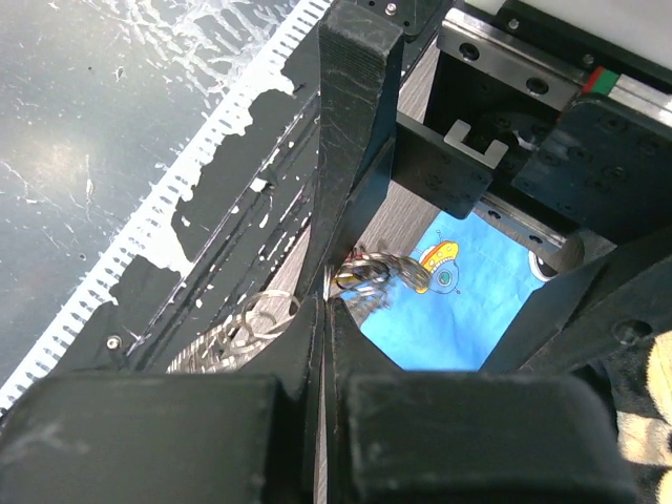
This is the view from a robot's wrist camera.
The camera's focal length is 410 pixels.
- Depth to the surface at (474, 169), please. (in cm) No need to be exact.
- roughly 14 cm
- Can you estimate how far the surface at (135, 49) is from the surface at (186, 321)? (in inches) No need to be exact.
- roughly 10 in
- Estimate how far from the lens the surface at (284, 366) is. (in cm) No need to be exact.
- roughly 8 cm
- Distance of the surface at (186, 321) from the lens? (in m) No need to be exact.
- roughly 0.34 m
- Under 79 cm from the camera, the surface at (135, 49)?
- yes
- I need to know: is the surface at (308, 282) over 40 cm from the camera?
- no
